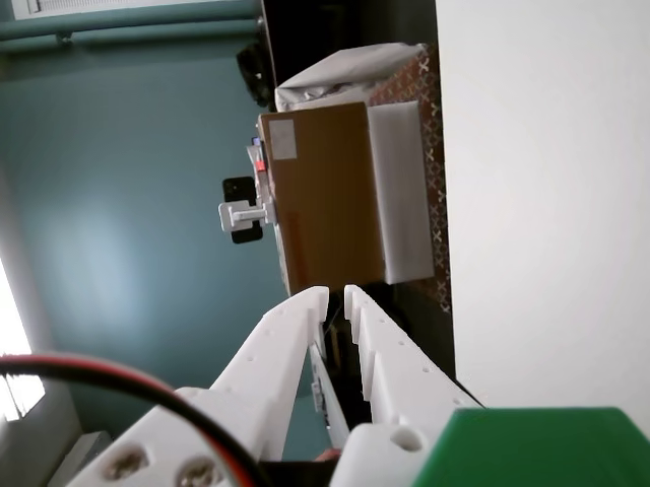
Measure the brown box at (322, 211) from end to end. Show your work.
True size ~ 45.3 cm
Edges: (311, 109), (332, 290)
Size in the image = sqrt((332 - 311)**2 + (290 - 109)**2) = 182 px
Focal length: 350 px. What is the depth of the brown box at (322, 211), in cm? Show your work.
Distance from the camera = focal length * true size / size in the image = 350 * 45.3 / 182 = 87.1 cm
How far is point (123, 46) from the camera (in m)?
1.931
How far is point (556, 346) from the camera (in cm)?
34.3
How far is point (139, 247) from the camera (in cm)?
233.7
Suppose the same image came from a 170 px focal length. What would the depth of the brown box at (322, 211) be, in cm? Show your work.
Distance from the camera = focal length * true size / size in the image = 170 * 45.3 / 182 = 42.3 cm
